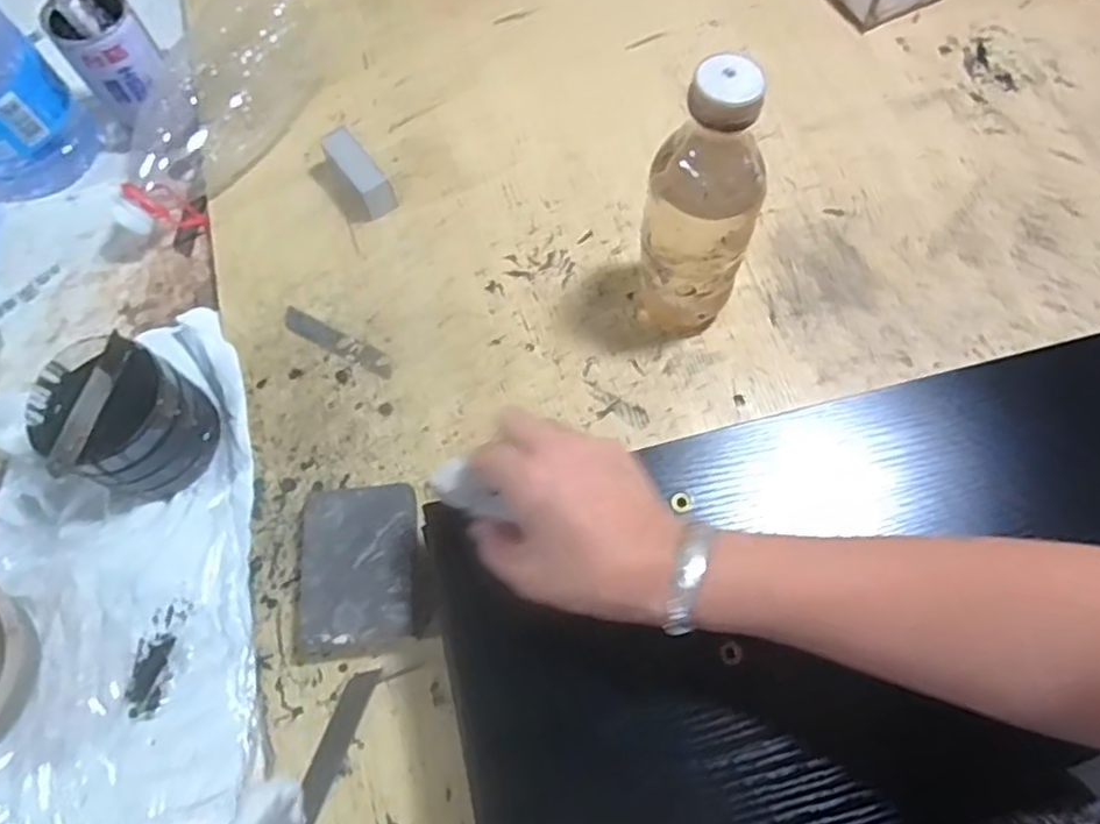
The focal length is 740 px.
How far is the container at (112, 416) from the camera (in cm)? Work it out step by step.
Edges: (35, 384), (214, 456)
Physical size ≈ 12.9 cm
Size in pixels = sqrt((214 - 35)^2 + (456 - 384)^2) = 193 px
Depth = focal length * physical size / size in pixels = 740 * 12.9 / 193 = 49.5 cm
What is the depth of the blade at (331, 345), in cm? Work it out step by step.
Edges: (284, 316), (391, 369)
Physical size ≈ 9.1 cm
Size in pixels = sqrt((391 - 284)^2 + (369 - 316)^2) = 119 px
Depth = focal length * physical size / size in pixels = 740 * 9.1 / 119 = 56.6 cm
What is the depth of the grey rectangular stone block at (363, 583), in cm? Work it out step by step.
Edges: (356, 488), (356, 656)
Physical size ≈ 10.9 cm
Size in pixels = 656 - 488 = 168 px
Depth = focal length * physical size / size in pixels = 740 * 10.9 / 168 = 48.0 cm
